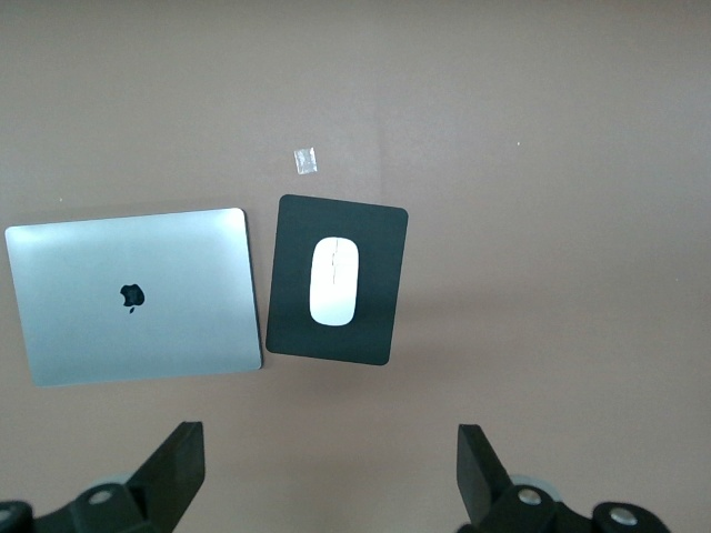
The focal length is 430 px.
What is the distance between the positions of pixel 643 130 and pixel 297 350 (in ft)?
1.689

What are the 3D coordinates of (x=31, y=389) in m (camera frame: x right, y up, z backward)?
(-0.440, -0.159, -0.574)

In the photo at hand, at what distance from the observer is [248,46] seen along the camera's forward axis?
51.4 centimetres

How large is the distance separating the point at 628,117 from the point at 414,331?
0.373 metres

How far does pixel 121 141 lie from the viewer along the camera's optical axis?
0.530 meters

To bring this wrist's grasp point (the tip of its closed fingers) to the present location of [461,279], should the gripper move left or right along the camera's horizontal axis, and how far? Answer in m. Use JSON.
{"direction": "right", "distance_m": 0.142}

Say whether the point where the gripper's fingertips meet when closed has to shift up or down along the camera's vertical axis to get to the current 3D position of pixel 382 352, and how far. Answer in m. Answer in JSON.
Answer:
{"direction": "down", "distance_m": 0.044}

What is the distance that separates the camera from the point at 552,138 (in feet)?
1.730

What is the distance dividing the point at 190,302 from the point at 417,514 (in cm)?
42.4

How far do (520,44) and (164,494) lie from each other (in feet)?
1.876

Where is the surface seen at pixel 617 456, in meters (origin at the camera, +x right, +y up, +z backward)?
(0.354, -0.254, -0.584)

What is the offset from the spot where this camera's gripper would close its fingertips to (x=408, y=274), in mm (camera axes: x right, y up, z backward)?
(73, 58, -387)

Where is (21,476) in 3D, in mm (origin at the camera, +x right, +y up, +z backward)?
(-466, -284, -591)

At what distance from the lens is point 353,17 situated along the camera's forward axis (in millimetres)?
509

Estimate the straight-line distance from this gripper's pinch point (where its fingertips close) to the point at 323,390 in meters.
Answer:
0.421

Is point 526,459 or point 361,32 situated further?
point 526,459

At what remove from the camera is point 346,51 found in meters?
0.514

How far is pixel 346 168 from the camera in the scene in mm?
534

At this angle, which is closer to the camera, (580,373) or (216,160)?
(216,160)

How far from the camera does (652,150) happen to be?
0.529 m

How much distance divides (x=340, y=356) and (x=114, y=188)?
358 millimetres

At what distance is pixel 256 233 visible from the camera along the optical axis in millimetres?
545

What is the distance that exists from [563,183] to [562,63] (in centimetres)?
14.3

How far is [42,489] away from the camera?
1.946 feet

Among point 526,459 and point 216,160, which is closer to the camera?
point 216,160
